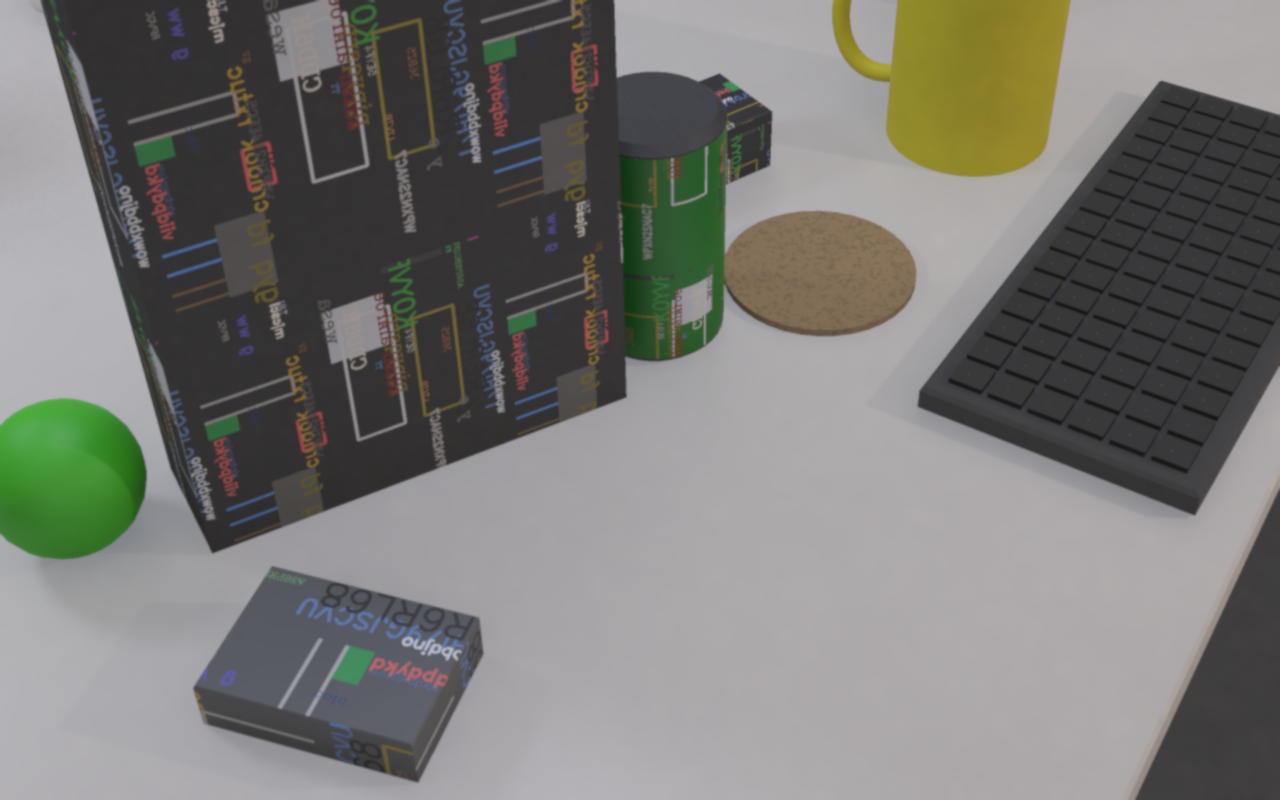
What's the camera depth reading for the coaster located at (819, 273), in cm? -> 86.8 cm
Is it the keyboard located at (1138, 307) or the ball located at (68, 478) that's closer to the camera? -> the ball
Which is at a greater distance from the camera, the can located at (671, 213) or point (1246, 157)? -> point (1246, 157)
How far does the camera sit from point (846, 177), in cm? -> 93.4 cm
Give me the depth of point (375, 724). Give it in cm. -> 64.5 cm
How do point (654, 320) and point (376, 89) compare, which is closer to the camera? -> point (376, 89)
